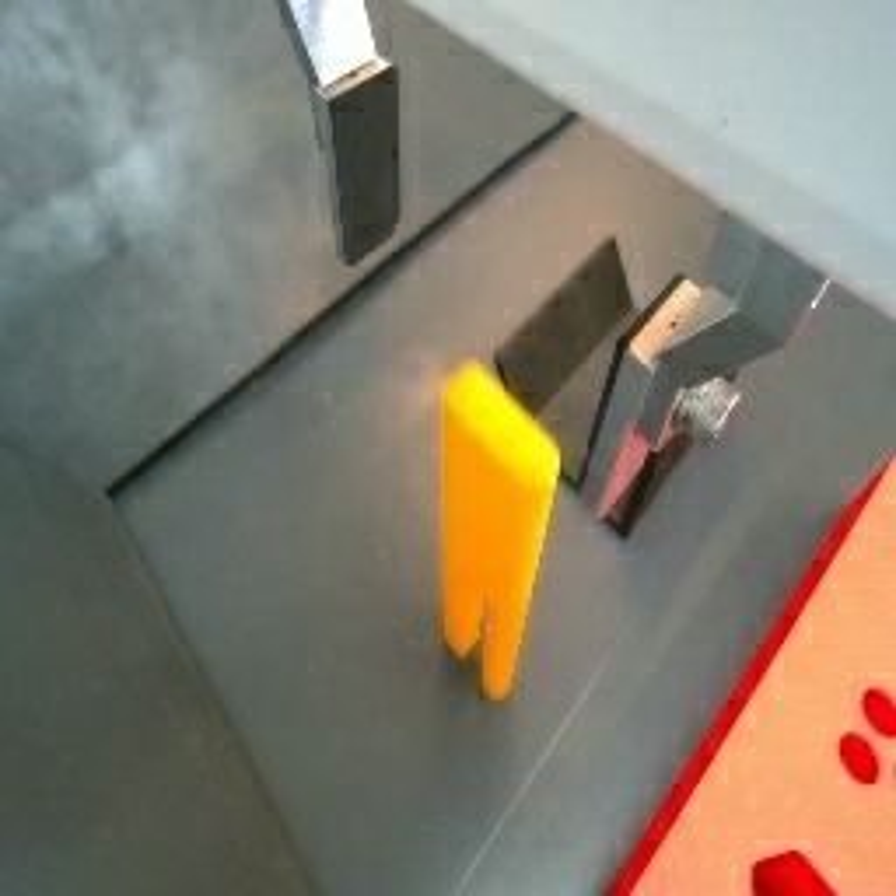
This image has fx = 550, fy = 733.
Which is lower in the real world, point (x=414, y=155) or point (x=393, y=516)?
point (x=393, y=516)

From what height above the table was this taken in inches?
11.0 inches

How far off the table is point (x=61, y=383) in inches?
1.8 inches

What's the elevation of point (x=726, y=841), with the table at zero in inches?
2.0 inches

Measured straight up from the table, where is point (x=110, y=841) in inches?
2.3 inches

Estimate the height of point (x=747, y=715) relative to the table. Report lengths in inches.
2.0 inches

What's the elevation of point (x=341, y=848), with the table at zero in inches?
0.0 inches

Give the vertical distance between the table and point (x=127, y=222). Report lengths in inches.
3.0 inches

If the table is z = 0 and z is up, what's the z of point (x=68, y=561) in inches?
1.5 inches

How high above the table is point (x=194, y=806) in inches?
1.3 inches

